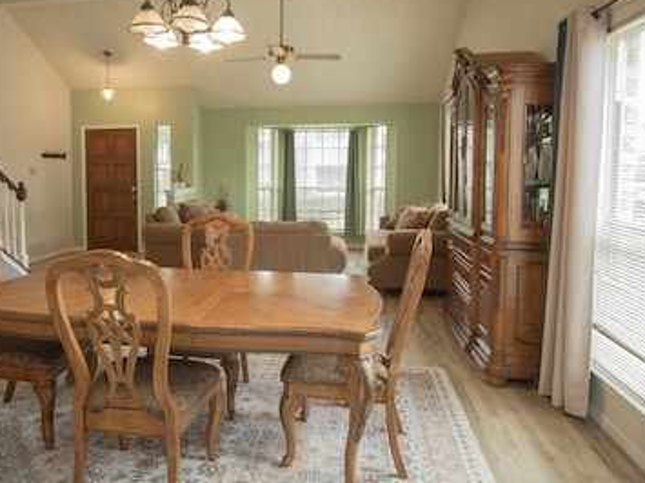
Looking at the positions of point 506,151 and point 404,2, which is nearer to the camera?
point 506,151

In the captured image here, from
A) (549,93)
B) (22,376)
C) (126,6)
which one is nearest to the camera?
(22,376)

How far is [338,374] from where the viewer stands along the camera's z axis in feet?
7.05

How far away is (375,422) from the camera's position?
280 cm

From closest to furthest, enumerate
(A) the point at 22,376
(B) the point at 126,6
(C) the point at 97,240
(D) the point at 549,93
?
(A) the point at 22,376, (D) the point at 549,93, (B) the point at 126,6, (C) the point at 97,240

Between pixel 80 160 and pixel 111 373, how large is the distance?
7.23m

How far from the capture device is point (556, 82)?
120 inches

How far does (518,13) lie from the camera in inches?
174

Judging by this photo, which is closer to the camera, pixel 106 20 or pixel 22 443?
pixel 22 443

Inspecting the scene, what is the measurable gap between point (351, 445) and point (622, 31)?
2.43 m

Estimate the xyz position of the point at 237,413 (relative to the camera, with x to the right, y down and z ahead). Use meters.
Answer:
(-0.47, 0.92, 2.79)

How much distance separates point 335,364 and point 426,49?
6235mm

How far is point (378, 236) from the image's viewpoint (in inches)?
242

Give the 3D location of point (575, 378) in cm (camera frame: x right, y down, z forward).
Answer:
(129, 71, 295)

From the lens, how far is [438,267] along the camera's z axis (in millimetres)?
5444

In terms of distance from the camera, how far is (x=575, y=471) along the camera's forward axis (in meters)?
2.48

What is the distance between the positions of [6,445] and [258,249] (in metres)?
3.17

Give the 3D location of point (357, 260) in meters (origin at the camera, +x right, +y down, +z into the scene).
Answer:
(0.46, 0.27, 7.73)

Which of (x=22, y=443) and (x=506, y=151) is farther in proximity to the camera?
(x=506, y=151)

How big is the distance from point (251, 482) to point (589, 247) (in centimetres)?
205

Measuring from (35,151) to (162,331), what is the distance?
667 centimetres

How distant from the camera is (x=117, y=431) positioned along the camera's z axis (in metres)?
1.86

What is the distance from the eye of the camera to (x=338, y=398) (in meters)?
2.16
